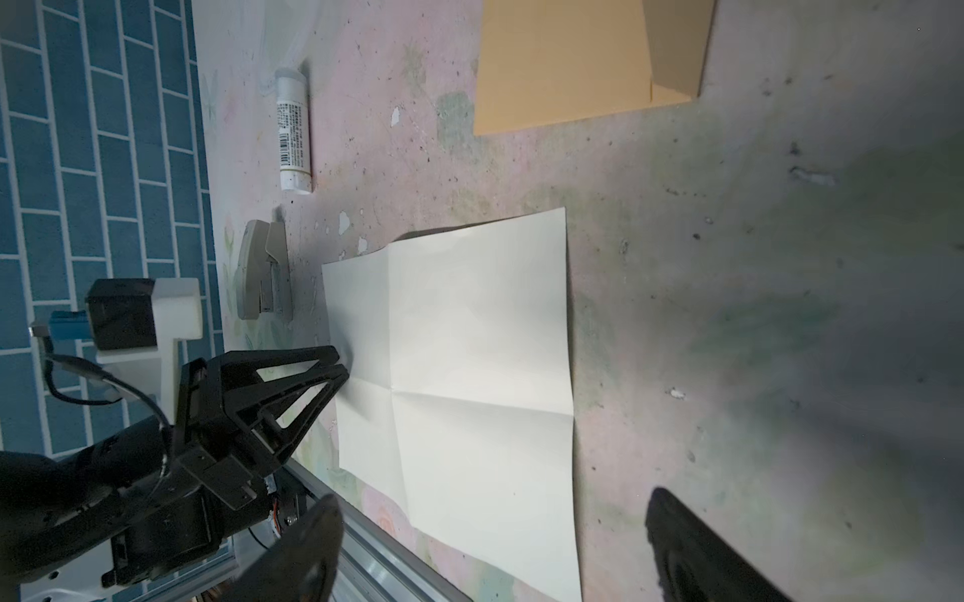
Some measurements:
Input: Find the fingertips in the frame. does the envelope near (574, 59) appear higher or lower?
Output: Higher.
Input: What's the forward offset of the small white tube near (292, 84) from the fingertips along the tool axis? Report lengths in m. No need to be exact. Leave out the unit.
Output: 0.30
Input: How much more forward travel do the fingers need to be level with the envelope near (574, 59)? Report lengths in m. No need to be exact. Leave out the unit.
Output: 0.12
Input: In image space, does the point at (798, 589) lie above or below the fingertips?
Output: Below.
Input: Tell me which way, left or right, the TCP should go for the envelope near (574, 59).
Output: right
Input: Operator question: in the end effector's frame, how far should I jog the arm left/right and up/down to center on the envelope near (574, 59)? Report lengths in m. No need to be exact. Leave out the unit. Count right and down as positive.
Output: (0.04, -0.11)
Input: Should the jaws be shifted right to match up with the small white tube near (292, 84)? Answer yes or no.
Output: No.
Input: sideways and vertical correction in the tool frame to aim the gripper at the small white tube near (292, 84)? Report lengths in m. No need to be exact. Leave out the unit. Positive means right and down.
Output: (-0.17, -0.12)
